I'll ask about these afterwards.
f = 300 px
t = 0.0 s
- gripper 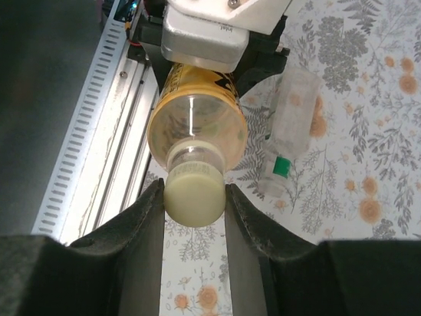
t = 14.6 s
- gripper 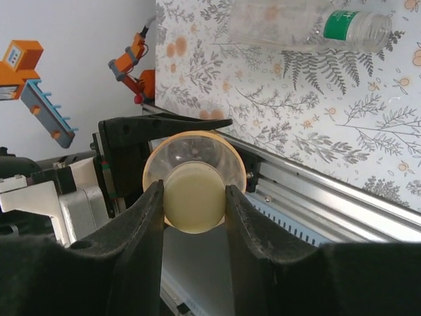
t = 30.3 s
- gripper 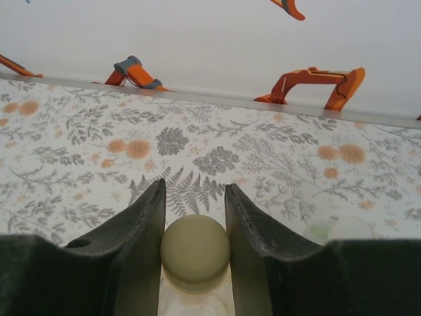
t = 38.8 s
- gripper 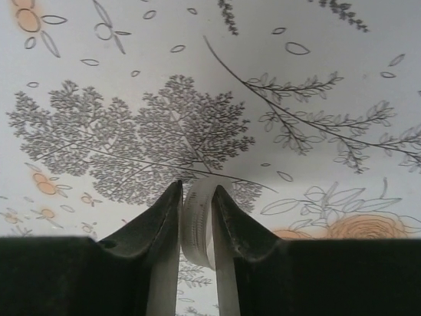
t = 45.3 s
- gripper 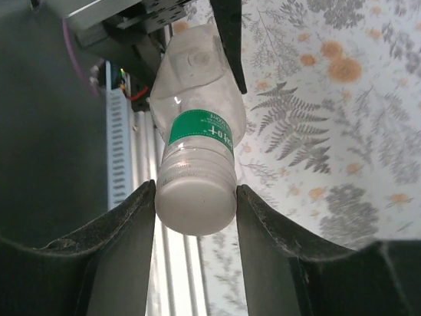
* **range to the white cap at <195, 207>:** 5.5 in
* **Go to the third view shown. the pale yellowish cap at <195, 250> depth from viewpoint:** 4.9 in
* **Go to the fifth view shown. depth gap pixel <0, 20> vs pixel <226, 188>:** 21.3 in
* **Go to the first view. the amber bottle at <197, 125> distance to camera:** 6.7 in
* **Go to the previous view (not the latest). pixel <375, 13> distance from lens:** 3.8 in
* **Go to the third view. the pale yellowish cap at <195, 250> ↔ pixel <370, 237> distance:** 15.2 in
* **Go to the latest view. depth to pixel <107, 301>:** 2.8 in
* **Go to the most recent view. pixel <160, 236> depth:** 16.8 in
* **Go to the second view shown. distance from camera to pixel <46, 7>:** 23.1 in
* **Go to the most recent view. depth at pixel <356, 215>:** 15.2 in
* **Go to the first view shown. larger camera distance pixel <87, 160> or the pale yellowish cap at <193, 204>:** Pixel <87, 160>
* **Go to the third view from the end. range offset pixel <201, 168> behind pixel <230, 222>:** 14.7 in
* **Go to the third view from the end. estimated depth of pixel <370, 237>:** 16.8 in
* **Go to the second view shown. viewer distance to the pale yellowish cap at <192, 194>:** 5.7 in
